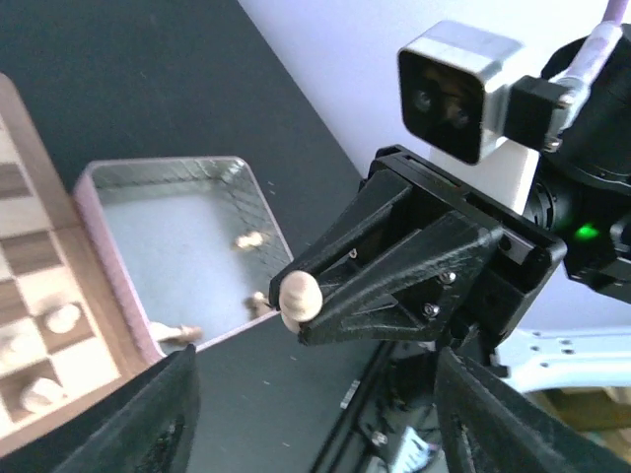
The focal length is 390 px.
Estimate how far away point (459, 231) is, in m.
0.15
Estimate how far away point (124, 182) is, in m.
0.36
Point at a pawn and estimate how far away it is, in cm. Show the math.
Position in the image: (301, 301)
Endpoints: (301, 271), (301, 322)
Span in pixels = 322 - 271 = 51 px
Physical span: about 1.8 cm
Depth = focal length * physical span / span in pixels = 390 * 1.8 / 51 = 13.8 cm
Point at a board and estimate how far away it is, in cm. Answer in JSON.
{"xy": [51, 271], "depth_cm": 27.7}
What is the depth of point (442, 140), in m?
0.16
